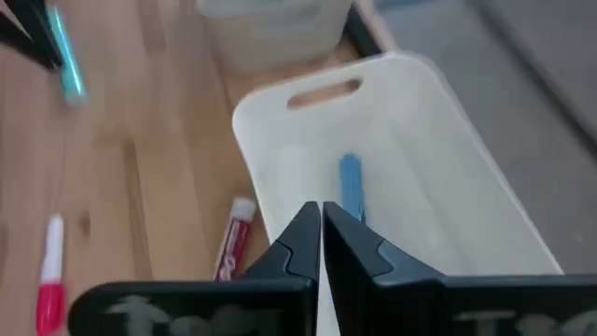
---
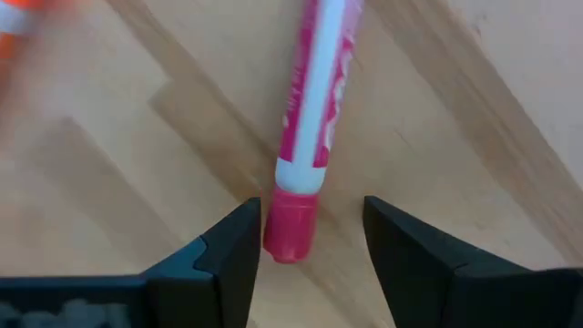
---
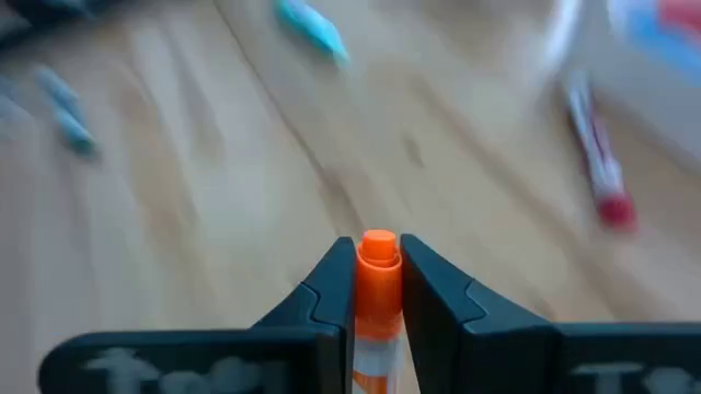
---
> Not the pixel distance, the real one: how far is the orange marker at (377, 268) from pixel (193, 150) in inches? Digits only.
10.4
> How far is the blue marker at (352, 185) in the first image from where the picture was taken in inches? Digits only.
9.5
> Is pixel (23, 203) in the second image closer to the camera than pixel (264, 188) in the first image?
Yes
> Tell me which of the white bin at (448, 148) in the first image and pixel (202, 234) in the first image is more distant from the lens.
pixel (202, 234) in the first image
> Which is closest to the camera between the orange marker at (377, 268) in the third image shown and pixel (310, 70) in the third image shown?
orange marker at (377, 268) in the third image shown
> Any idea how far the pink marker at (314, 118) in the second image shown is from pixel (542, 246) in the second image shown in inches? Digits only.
3.8
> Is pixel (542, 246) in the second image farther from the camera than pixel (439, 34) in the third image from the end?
No
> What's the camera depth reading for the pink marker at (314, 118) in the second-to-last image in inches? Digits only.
3.6
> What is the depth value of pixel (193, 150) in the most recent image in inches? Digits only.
12.2
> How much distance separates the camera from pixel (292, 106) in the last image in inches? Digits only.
12.5
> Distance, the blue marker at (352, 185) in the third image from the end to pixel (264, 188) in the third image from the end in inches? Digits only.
2.7
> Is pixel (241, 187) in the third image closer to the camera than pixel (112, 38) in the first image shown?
Yes
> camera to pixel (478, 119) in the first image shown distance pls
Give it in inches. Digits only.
45.9
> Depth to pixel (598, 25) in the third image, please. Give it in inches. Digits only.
9.8
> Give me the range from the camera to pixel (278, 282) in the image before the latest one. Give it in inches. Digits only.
4.9
